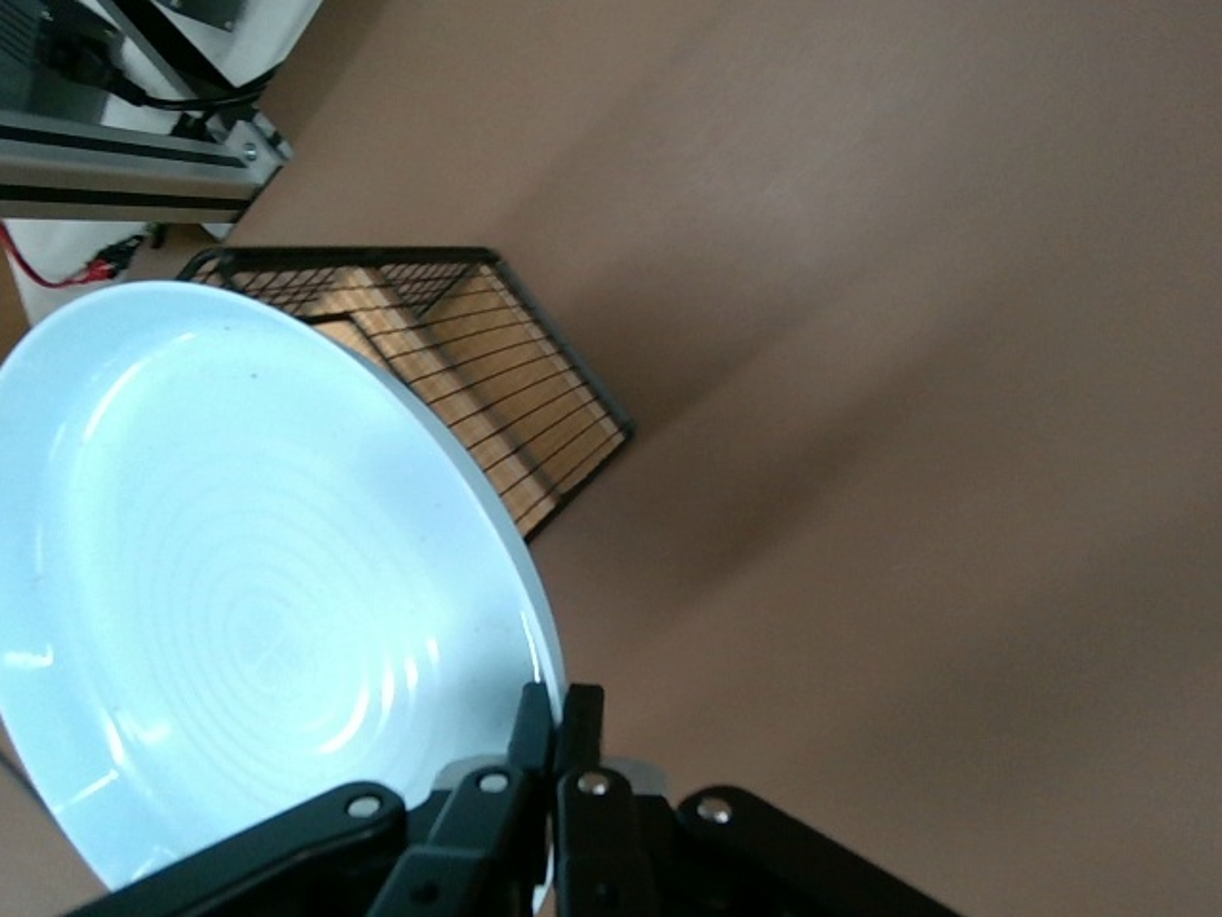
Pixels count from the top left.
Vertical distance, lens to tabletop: 473 mm
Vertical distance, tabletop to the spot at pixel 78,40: 33 mm
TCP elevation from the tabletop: 340 mm
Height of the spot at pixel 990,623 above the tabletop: 0 mm
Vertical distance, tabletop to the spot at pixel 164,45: 20 mm
